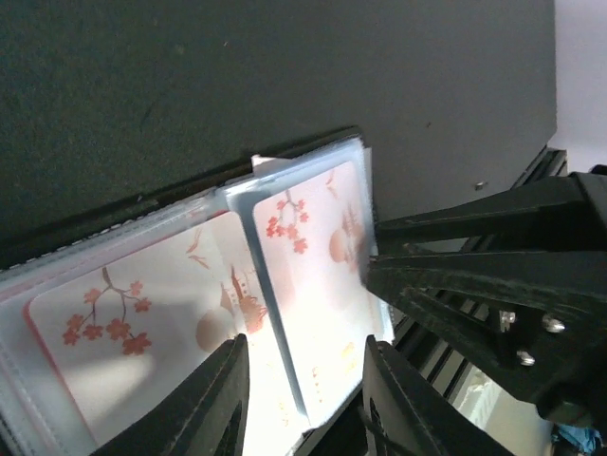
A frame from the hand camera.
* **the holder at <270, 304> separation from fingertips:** 27 millimeters
